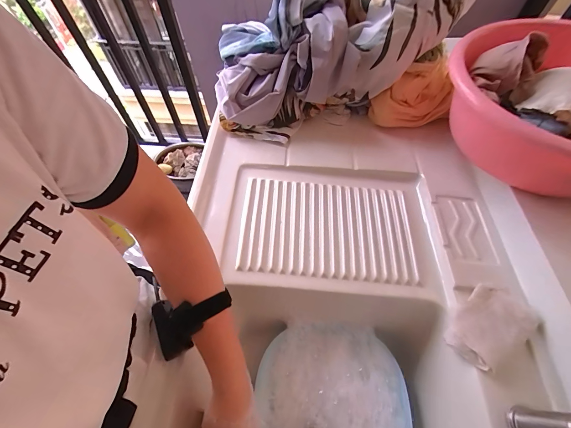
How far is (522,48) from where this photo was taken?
0.42 meters

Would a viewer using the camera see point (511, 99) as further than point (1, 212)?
Yes

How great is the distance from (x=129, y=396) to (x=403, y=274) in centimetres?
39.7

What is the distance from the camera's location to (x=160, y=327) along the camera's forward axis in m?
0.34

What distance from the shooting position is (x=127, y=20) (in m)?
0.92

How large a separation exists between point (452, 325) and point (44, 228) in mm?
469

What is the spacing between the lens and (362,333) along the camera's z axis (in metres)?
0.47

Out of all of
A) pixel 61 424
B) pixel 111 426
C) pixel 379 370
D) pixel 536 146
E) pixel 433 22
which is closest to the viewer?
pixel 61 424

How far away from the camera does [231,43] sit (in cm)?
59.3

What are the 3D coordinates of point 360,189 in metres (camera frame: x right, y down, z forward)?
(0.146, -0.047, 0.522)

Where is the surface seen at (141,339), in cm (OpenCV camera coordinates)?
(-17.1, 15.0, 32.1)

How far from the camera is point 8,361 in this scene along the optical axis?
149mm

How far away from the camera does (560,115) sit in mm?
407

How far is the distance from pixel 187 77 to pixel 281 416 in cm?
116.3

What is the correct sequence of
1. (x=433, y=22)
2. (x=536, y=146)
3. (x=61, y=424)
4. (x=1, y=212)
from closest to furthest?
(x=1, y=212) → (x=61, y=424) → (x=536, y=146) → (x=433, y=22)

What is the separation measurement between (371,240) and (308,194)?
141 millimetres

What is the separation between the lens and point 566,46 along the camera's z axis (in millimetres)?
486

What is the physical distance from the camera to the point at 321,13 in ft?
1.67

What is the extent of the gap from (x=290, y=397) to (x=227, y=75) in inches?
23.78

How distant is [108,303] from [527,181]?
579mm

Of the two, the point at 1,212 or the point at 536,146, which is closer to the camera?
the point at 1,212

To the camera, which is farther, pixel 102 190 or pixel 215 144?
pixel 215 144

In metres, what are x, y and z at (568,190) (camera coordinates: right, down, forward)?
(0.417, -0.035, 0.399)
